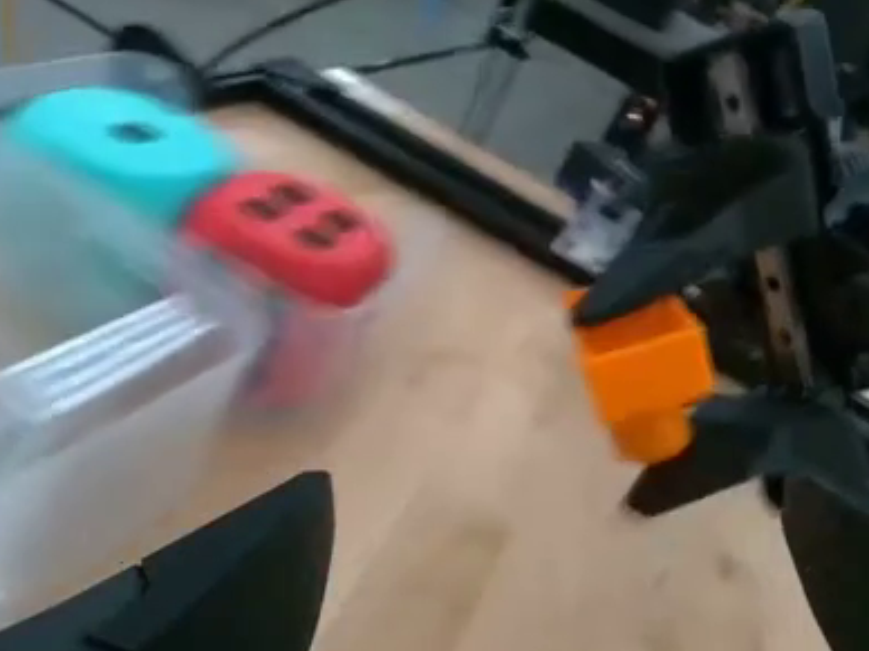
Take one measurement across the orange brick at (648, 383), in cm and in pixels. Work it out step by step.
Physical size: about 3.4 cm
Edge pixels: (596, 404), (711, 358)
Size in the image = sqrt((711 - 596)^2 + (404 - 358)^2) = 124 px
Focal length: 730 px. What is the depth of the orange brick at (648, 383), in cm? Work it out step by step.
Distance = focal length * physical size / size in the image = 730 * 3.4 / 124 = 20.0 cm
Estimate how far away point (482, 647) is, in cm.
28.9
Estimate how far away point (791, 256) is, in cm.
24.0
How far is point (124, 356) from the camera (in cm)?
21.8
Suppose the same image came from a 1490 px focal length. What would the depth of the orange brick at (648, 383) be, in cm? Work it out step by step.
Distance = focal length * physical size / size in the image = 1490 * 3.4 / 124 = 40.9 cm
